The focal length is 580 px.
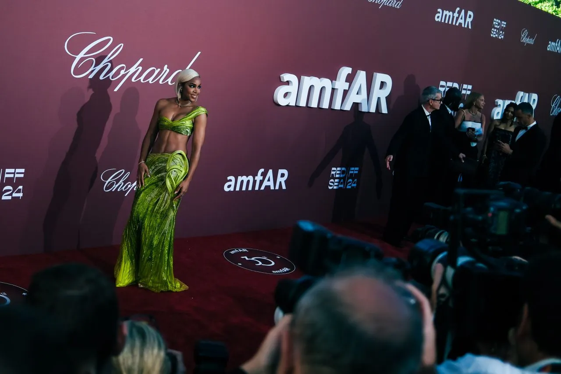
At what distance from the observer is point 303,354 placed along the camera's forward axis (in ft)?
3.02

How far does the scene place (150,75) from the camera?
4441mm

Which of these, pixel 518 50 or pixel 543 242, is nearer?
pixel 543 242

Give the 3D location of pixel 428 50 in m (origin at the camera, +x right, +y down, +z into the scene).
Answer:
(1.81, -1.66, 7.11)

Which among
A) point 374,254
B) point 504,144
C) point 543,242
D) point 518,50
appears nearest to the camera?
point 374,254

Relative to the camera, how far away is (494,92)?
27.6 feet

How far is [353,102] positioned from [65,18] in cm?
335

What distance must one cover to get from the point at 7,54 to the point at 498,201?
3.19 meters

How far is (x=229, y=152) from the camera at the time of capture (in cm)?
529

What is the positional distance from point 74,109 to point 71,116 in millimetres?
54

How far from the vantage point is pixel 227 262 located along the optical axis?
4707 millimetres

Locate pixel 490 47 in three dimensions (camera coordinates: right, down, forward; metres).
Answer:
(2.91, -1.93, 8.08)

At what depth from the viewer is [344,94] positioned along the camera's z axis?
245 inches

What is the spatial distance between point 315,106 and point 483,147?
8.77 feet

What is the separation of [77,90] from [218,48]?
51.3 inches

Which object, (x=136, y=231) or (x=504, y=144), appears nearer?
(x=136, y=231)

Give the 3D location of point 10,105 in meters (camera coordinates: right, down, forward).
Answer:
(-1.74, -0.53, 3.76)

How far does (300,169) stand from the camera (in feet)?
19.9

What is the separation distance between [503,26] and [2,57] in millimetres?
6783

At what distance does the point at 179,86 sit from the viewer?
154 inches

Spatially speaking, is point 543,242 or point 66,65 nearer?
point 543,242

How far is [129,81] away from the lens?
4328 millimetres

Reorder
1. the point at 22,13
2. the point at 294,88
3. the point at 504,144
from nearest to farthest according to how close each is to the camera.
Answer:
the point at 22,13 → the point at 294,88 → the point at 504,144
